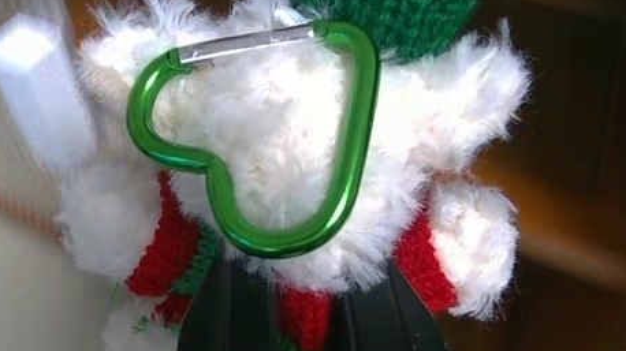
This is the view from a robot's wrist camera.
Operator: Planning a pinch grasp: is the green heart-shaped carabiner @ (302, 238) narrower than the 2.3 inches finger gap? (Y/N)
Robot: Y.
Operator: For this image, determine the depth of the green heart-shaped carabiner @ (302, 238). Report lengths in inches.
Robot: Approximately 3 inches.
